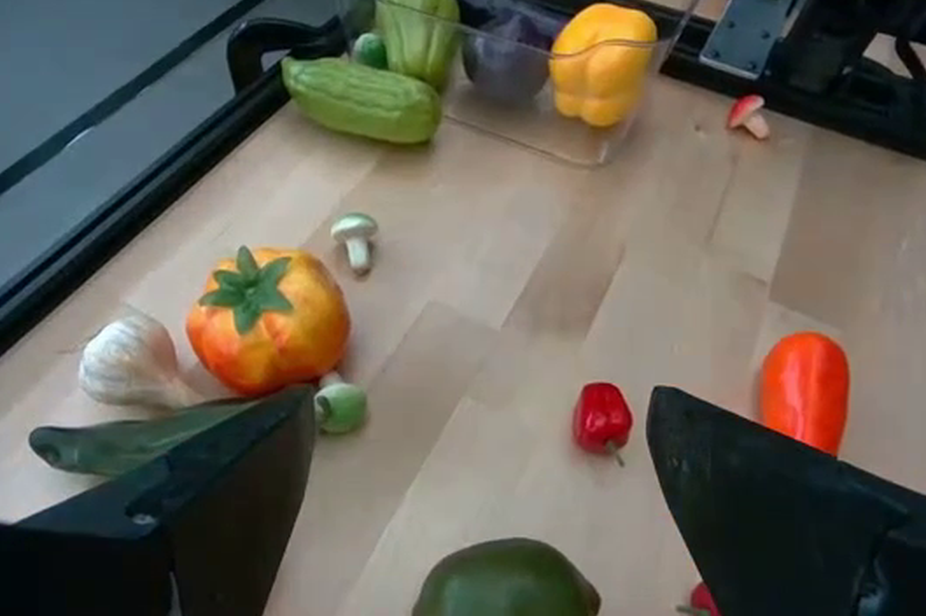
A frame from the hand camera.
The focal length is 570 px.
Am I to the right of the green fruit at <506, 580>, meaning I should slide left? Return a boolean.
false
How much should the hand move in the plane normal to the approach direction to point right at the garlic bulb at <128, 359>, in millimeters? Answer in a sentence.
The in-plane displacement from the gripper axis to the garlic bulb at <128, 359> amounts to 163 mm left and 62 mm down.
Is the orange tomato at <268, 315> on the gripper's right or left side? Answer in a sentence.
For alignment with the orange tomato at <268, 315>, the direction of travel is left.
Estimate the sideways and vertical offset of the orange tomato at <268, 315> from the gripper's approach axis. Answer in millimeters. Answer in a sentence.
In the end effector's frame, pointing the fingers straight at the orange tomato at <268, 315> calls for a shift of 91 mm left and 39 mm down.
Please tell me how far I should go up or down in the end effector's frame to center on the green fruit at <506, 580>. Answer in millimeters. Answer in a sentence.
The gripper's vertical error to the green fruit at <506, 580>, expressed in its own frame, is 122 mm down.
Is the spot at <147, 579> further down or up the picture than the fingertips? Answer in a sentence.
In the picture, the spot at <147, 579> appears further down.
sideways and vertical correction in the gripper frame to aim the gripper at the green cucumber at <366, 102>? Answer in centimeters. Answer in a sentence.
To center the green cucumber at <366, 102> on the tool axis, the gripper moves 6.1 cm left and 5.9 cm up.
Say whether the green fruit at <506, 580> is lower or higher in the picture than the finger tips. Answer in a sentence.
The green fruit at <506, 580> is lower in the picture.
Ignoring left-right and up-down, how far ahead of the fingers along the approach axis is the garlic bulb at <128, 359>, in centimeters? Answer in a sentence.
Only counting the approach direction, the garlic bulb at <128, 359> is forward of the fingertip plane by 15.8 cm.
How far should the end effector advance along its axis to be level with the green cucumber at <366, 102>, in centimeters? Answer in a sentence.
Measured along the approach axis, the fingertips are short of the green cucumber at <366, 102> by 33.2 cm.
